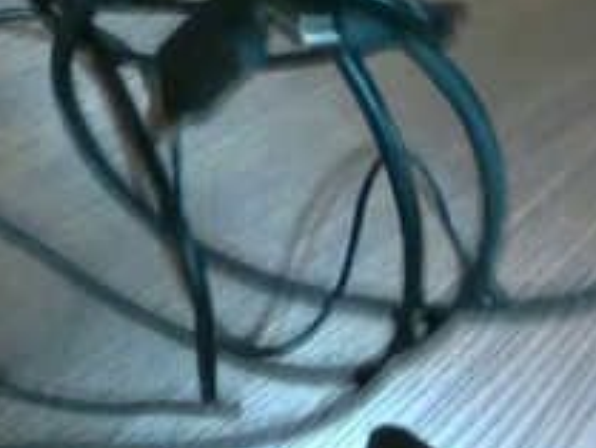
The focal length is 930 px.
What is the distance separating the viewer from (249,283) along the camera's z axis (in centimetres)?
31.0

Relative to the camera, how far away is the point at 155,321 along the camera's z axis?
281 mm

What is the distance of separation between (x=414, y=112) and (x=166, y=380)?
16.0 centimetres

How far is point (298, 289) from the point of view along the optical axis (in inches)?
12.88

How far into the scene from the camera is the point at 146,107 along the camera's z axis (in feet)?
0.93

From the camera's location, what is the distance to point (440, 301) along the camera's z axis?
38.6 cm

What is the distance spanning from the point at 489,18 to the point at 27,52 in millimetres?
239

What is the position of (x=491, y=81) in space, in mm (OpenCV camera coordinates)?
(81, -62, 424)

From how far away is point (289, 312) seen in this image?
0.32 m

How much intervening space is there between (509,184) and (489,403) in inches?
3.68

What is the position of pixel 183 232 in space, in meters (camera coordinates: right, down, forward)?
(-0.036, 0.003, 0.291)

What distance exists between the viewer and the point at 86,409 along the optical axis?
261mm

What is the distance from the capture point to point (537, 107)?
450mm

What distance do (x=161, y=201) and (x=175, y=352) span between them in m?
0.05

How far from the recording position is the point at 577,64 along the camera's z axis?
18.93 inches

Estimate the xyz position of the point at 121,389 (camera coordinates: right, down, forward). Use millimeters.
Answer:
(-52, 48, 270)

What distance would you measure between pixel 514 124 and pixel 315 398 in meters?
0.17

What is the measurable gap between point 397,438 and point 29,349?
0.17m
